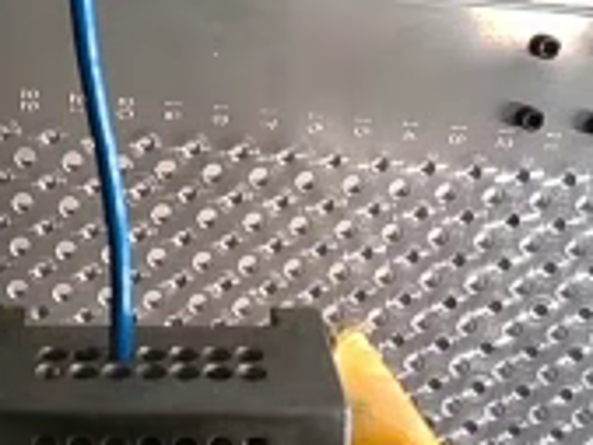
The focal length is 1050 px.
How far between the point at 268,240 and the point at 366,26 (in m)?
0.099

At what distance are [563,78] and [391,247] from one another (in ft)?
0.321

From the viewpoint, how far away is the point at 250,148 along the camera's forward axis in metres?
0.447

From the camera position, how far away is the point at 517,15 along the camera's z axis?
1.465ft

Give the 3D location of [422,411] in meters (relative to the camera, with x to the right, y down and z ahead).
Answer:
(0.057, 0.087, 0.497)

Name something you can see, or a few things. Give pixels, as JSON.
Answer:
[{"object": "blue cable", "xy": [92, 75]}, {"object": "grey connector block", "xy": [152, 411]}]

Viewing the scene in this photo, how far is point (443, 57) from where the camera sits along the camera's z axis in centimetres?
44.7

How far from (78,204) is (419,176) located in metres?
0.145

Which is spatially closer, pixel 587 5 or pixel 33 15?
pixel 33 15

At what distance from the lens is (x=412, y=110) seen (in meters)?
0.452

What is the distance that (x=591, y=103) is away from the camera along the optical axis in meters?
0.463

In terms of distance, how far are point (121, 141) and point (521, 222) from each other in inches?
6.91

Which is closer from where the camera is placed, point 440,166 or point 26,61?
point 26,61

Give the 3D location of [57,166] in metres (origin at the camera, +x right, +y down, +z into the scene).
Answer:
(-0.100, -0.024, 0.436)

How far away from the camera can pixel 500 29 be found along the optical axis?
17.60 inches

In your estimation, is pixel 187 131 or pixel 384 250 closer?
pixel 187 131

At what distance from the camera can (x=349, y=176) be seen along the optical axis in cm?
45.7

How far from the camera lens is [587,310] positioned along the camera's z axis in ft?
1.625
